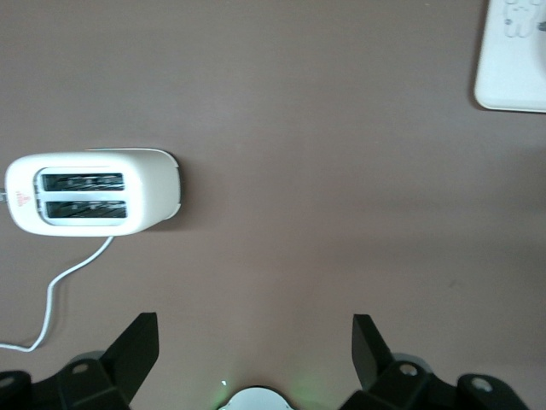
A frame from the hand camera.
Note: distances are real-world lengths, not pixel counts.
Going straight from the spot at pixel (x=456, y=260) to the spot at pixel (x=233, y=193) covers 45 cm.
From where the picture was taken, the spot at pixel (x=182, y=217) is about 65 cm away.
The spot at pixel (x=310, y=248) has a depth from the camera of 65 cm.
